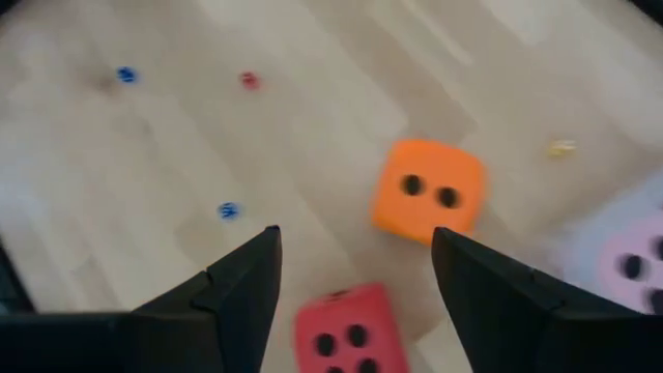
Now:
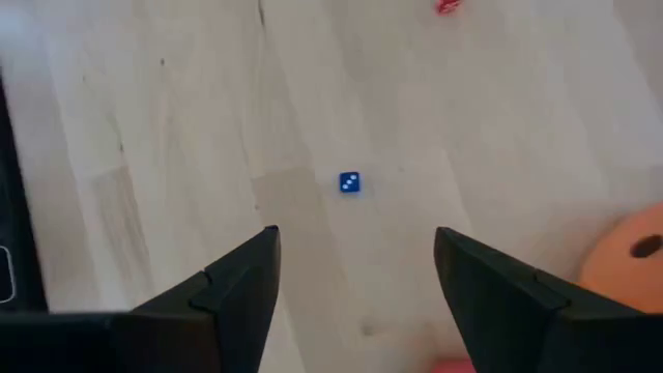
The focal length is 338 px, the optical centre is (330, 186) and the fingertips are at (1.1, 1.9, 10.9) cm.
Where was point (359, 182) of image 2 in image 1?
[234, 209]
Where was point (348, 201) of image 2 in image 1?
[231, 223]
